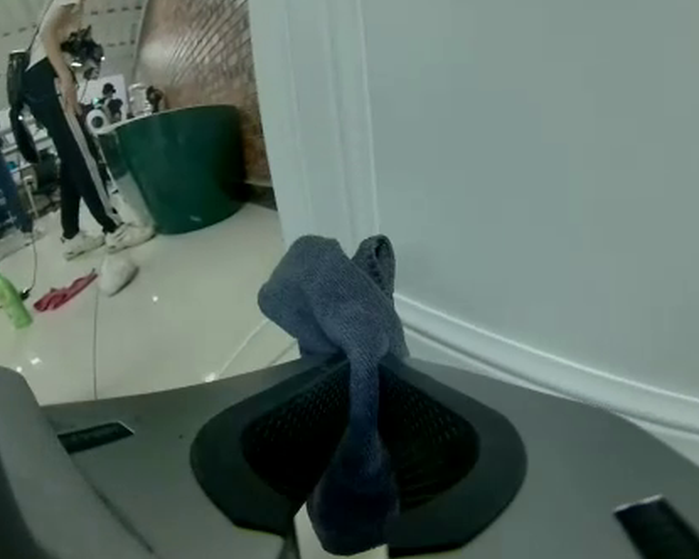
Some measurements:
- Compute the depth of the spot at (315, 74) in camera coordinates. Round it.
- approx. 0.11 metres
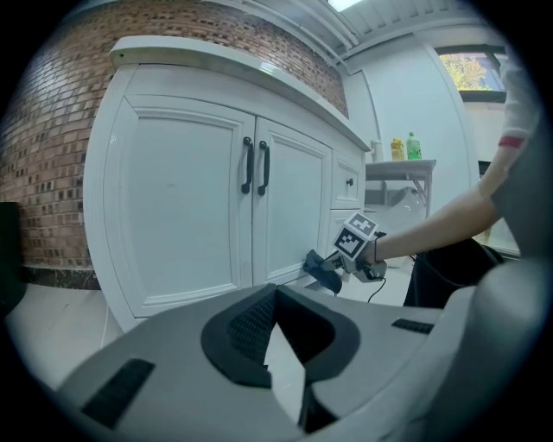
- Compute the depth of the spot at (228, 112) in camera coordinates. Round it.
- approx. 0.23 metres
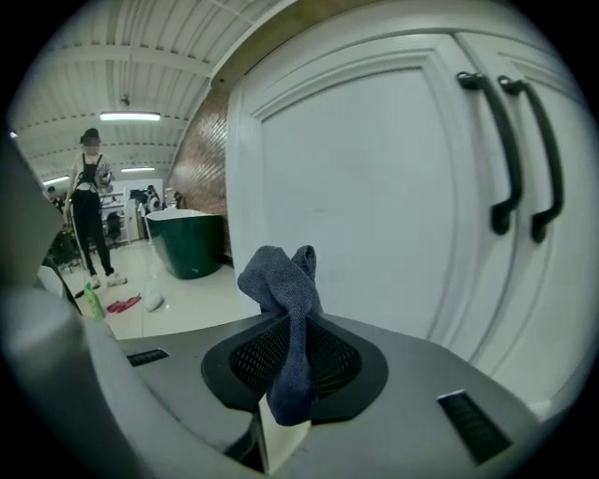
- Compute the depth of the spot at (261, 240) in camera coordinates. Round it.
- approx. 0.21 metres
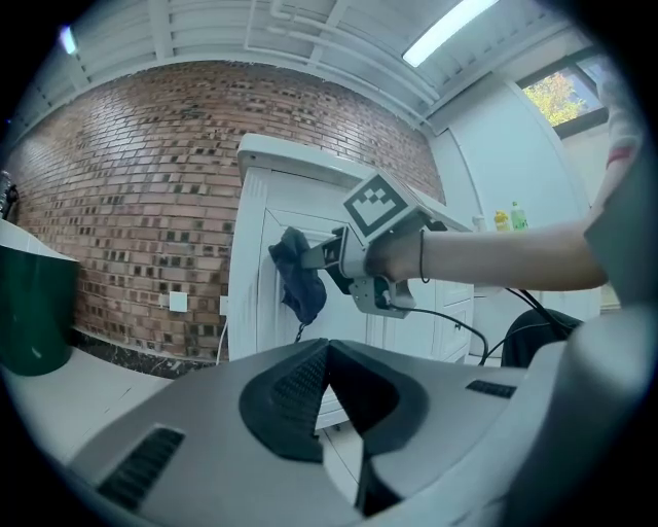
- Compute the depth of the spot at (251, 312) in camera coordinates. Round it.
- approx. 0.27 metres
